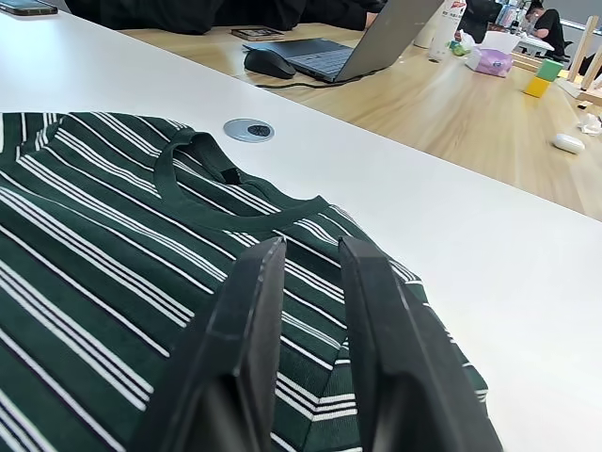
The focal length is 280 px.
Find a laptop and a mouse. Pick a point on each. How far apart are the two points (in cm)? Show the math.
Laptop: pixel (367, 42), depth ≈ 53.3 cm
Mouse: pixel (268, 63), depth ≈ 52.8 cm
Gap across the image ≈ 18.8 cm
Depth gap = 53.3 - 52.8 = 0.5 cm
Total distance = √(gap across the image² + depth gap²) = √(18.8² + 0.5²) = 18.8 cm
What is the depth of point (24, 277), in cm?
15.9
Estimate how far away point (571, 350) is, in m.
0.199
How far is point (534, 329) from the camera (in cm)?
20.8
